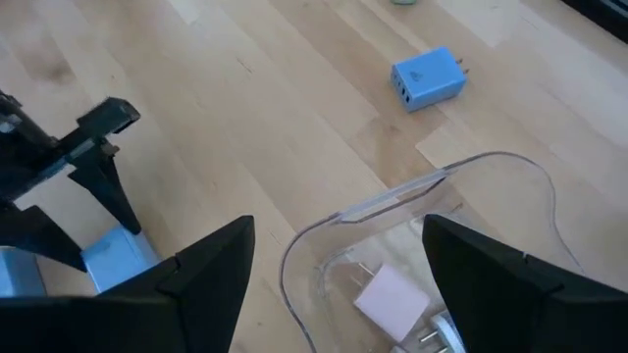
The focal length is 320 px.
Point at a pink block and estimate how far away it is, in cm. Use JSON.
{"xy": [398, 293], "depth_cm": 24.5}
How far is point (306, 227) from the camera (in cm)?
29.4
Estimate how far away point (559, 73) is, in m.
0.319
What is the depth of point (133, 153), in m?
0.334
